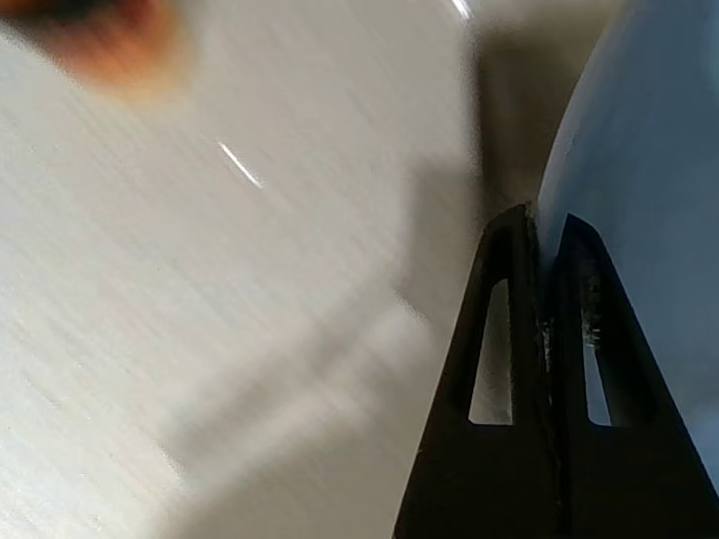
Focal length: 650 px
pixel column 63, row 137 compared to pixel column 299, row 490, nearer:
pixel column 299, row 490
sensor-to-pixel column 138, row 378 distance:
28.5 centimeters
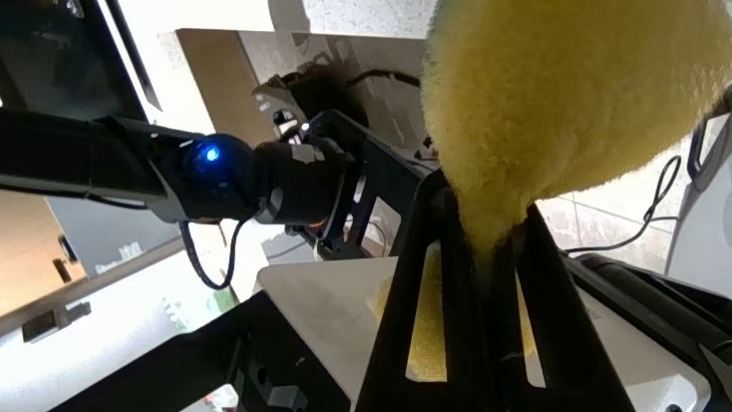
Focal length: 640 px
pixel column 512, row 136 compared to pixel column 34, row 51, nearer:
pixel column 512, row 136
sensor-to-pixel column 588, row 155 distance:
10.3 centimeters
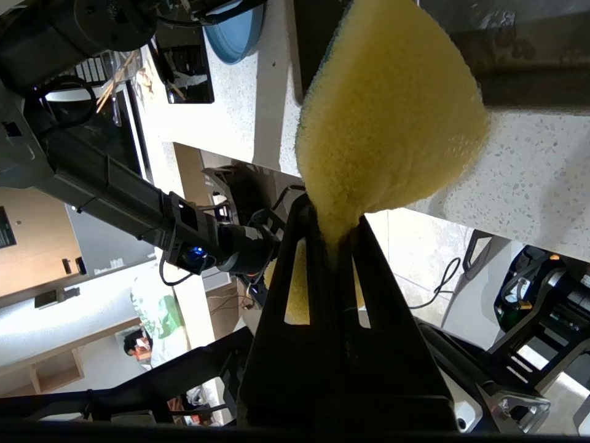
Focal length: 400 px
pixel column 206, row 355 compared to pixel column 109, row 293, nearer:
pixel column 206, row 355
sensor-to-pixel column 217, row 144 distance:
81.4 centimeters
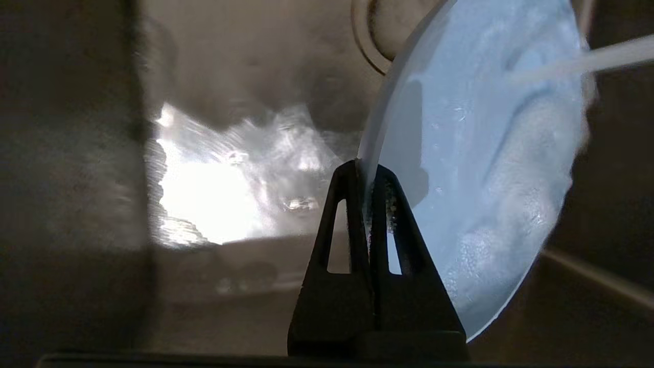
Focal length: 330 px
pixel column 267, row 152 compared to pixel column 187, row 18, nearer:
pixel column 187, row 18
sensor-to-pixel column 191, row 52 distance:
27.9 centimeters
